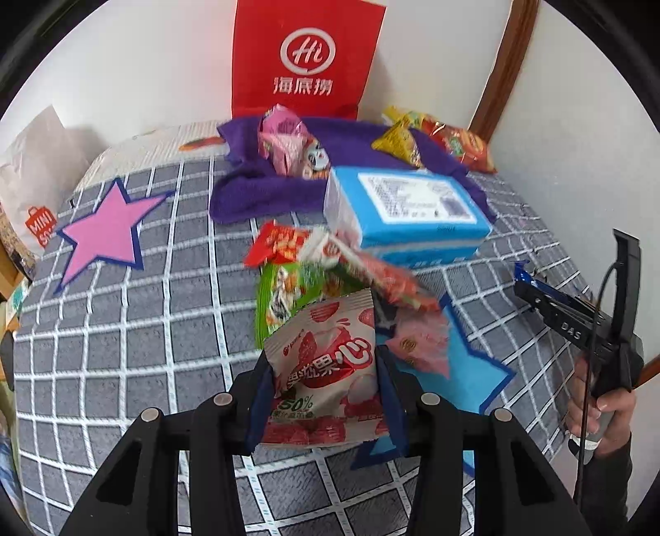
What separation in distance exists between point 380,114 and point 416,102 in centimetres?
11.2

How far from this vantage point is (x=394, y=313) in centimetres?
20.4

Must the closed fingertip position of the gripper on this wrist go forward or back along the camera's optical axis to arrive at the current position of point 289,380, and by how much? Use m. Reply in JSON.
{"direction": "back", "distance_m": 0.030}

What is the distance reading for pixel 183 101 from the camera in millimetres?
332

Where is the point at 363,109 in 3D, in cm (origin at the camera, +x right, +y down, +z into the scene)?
(8.9, -41.2, 47.9)

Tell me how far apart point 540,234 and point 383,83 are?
47.0cm

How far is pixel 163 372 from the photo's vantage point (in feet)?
0.471

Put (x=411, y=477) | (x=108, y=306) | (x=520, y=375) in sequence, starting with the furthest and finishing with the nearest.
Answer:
1. (x=520, y=375)
2. (x=108, y=306)
3. (x=411, y=477)

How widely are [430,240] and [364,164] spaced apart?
193 mm

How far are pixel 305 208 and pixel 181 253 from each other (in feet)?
0.427

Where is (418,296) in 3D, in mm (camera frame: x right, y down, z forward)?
(72, 8, 186)

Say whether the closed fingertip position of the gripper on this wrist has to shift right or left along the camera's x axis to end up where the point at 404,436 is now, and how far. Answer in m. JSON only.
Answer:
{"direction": "right", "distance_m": 0.024}

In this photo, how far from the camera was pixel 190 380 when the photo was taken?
14.5 cm

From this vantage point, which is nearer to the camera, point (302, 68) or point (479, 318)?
point (479, 318)

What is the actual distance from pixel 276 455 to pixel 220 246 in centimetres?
17.6

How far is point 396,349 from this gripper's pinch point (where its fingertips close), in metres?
0.058

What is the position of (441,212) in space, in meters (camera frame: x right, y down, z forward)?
(0.105, -0.067, 0.205)

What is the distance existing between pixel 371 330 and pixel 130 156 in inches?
17.93

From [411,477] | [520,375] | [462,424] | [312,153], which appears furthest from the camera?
[312,153]

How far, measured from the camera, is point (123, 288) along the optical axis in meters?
0.169

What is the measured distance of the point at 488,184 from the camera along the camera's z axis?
418 mm

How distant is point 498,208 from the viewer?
1.181ft

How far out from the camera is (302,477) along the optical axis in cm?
11.9

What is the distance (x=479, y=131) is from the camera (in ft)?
1.848

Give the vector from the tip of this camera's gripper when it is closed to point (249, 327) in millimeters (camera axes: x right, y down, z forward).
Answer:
(-54, -5, 46)

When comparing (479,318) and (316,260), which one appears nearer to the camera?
(316,260)

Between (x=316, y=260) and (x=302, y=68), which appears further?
(x=302, y=68)
